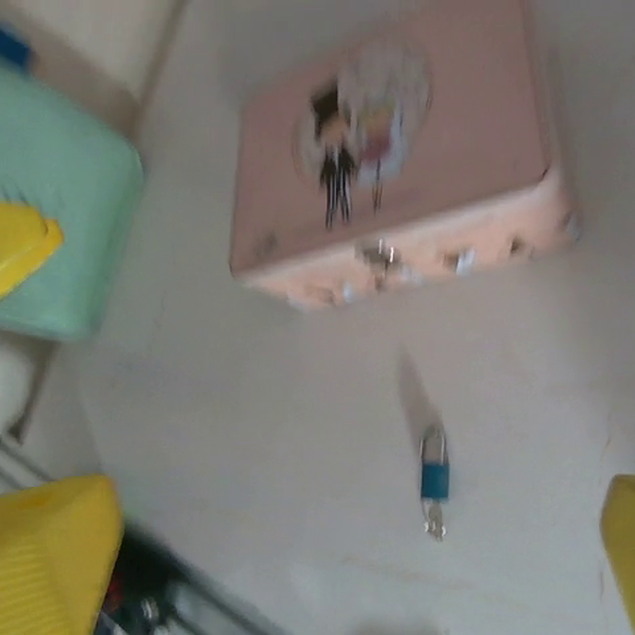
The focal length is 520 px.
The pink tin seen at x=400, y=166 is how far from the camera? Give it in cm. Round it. Around 34 cm
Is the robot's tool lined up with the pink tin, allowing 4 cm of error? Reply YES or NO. YES
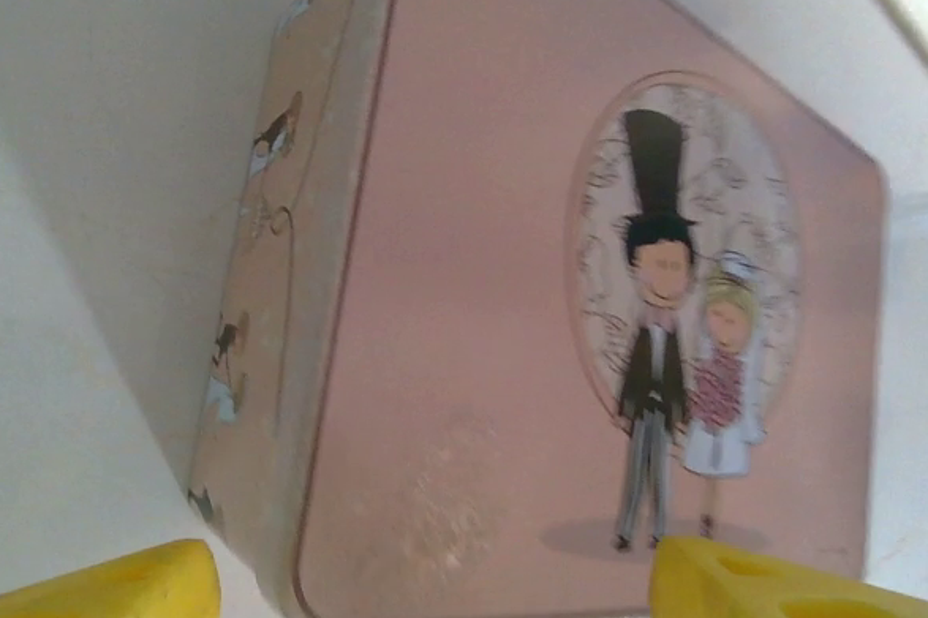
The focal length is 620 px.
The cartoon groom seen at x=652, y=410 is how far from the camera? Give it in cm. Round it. Around 17 cm
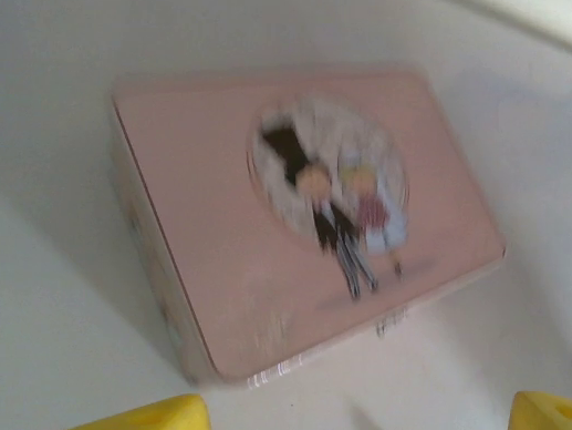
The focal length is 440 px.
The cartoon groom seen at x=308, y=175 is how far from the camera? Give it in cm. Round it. Around 27 cm
